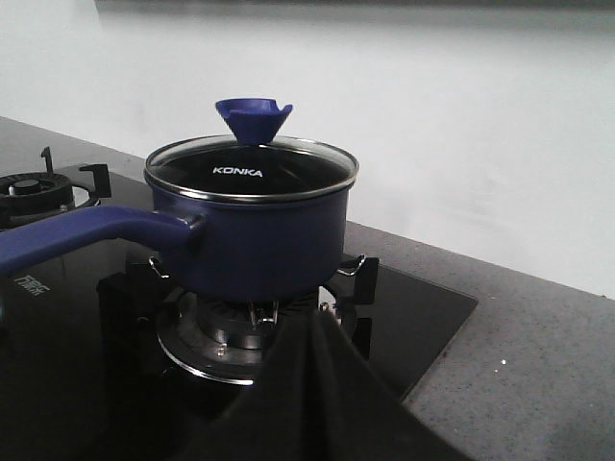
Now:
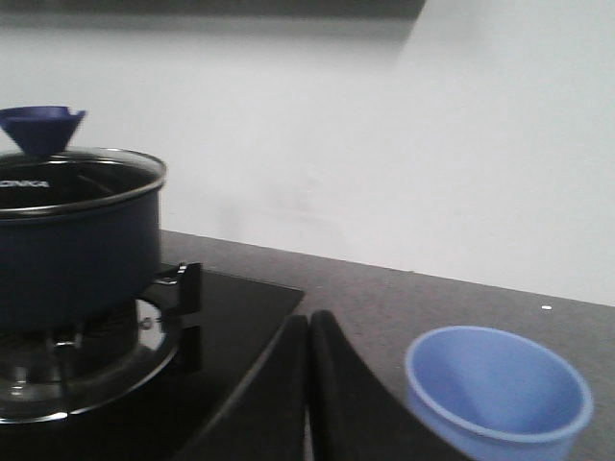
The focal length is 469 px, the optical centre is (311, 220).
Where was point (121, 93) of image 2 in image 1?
[309, 84]
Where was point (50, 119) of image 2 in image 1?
[263, 113]
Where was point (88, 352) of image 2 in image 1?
[277, 328]
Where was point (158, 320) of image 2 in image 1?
[333, 306]
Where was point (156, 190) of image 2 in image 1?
[348, 187]
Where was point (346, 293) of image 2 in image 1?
[524, 309]
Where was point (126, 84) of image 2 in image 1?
[315, 75]
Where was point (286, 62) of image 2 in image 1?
[483, 55]
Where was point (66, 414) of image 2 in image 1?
[257, 381]
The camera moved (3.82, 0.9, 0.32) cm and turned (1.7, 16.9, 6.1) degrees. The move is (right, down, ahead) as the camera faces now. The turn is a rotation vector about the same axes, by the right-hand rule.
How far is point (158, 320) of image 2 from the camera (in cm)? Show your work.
Match in image 1: (333, 306)
Lens distortion: small
Without the rotation = (333, 306) rotated by (-1.7, -16.9, -6.1) degrees = (202, 328)
Shift in x = 202 - 158 = 44 px
Pixels from centre = 202 - 311 = -109 px
Depth = (focal length × move right - pixels from centre × move ahead) / shift = (469 × 3.82 - (-109) × 0.32) / 44 = (1791.58 - (-34.88)) / 44 = 1826.46 / 44 = 41.5 cm
